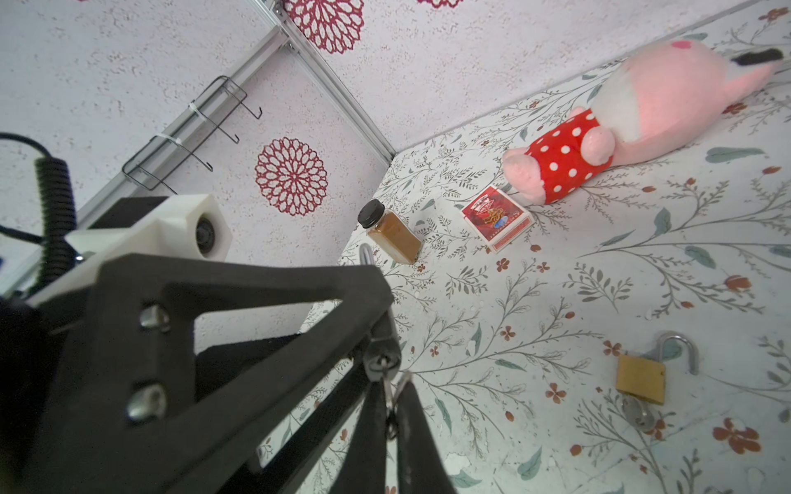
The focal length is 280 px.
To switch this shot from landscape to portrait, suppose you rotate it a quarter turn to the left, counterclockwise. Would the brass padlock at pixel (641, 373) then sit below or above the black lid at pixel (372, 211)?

above

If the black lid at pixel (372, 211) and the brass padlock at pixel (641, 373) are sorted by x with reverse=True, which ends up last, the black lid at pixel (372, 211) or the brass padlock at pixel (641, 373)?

the black lid

